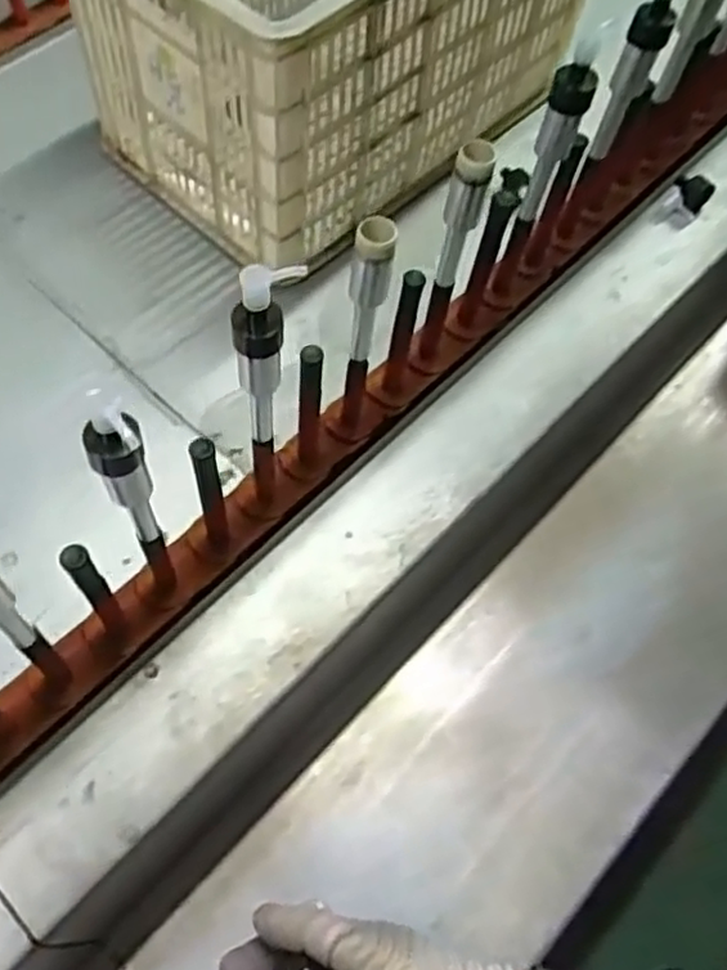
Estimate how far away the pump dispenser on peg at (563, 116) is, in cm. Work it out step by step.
Endpoints: (592, 34), (528, 222)
True size ≈ 14.9 cm
Size in the image = √((592 - 528)² + (222 - 34)²) = 199 px
Focal length ≈ 800 px
Distance from the camera = focal length · true size / size in the image = 800 · 14.9 / 199 = 59.9 cm
